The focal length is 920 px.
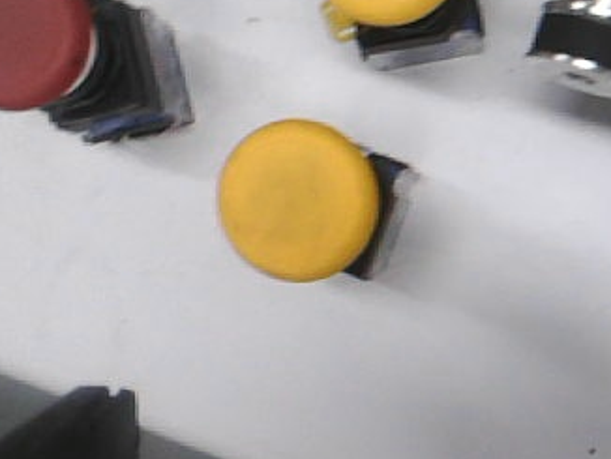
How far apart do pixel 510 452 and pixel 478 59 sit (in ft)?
0.40

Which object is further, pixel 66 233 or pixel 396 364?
pixel 66 233

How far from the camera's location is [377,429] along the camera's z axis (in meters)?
0.28

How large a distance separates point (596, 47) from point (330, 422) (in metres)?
0.14

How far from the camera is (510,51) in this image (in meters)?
0.28

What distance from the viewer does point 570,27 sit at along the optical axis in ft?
0.67

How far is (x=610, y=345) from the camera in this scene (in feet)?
0.87

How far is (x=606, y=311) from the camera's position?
10.50 inches

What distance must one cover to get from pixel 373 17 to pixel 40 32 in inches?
3.15

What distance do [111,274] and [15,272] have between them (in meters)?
0.03

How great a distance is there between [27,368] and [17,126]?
0.256ft

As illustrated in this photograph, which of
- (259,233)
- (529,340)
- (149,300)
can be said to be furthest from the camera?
(149,300)

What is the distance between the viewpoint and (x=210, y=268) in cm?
29.7

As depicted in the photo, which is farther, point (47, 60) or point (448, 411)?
point (448, 411)

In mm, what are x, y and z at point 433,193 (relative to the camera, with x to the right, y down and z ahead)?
(39, -11, 281)

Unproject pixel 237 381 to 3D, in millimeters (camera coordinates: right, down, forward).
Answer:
(-21, 48, 293)

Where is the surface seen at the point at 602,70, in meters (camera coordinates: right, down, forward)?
(0.067, -0.036, 0.202)

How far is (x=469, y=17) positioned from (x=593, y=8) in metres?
0.06

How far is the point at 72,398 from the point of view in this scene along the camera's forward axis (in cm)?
10.2

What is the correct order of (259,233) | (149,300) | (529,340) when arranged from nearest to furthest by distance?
1. (259,233)
2. (529,340)
3. (149,300)

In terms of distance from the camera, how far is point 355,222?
0.21 meters

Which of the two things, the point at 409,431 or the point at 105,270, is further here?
the point at 105,270

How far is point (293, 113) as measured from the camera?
29.3cm
